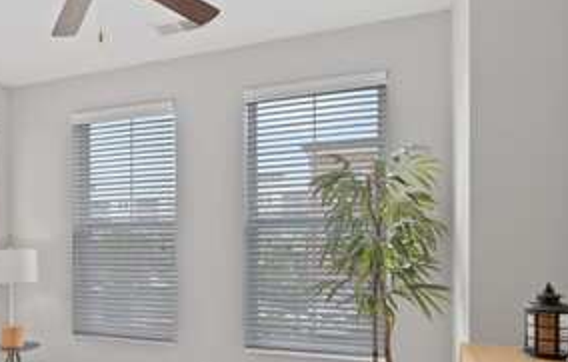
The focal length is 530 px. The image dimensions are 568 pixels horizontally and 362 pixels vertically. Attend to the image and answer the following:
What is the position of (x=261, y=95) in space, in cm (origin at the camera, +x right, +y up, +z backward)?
(-20, 58, -384)

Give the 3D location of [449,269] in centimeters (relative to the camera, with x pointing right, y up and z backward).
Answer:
(92, -55, -345)

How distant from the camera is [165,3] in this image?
2.29 metres

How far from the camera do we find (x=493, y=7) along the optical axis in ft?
9.49

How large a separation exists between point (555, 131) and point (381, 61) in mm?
1235

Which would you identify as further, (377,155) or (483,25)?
(377,155)

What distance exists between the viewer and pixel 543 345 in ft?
6.88

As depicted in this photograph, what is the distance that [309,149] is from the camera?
375cm

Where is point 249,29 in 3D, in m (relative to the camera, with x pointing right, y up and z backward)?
(-0.27, 0.97, -3.63)

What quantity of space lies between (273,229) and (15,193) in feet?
7.40

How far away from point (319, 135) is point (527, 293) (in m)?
1.59

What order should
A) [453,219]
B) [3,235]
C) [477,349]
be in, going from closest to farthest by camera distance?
[477,349]
[453,219]
[3,235]

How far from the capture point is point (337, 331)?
3563 millimetres

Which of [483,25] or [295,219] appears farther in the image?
[295,219]

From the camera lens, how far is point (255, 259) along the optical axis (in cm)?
374

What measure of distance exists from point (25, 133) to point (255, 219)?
2.13 metres

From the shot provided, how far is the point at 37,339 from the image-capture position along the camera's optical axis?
155 inches

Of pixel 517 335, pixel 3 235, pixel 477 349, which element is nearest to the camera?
pixel 477 349

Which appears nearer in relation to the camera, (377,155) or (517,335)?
(517,335)

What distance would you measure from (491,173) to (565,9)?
76 centimetres

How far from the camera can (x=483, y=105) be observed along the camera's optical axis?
282 cm

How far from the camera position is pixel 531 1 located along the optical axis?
287 cm

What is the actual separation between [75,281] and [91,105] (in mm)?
1440
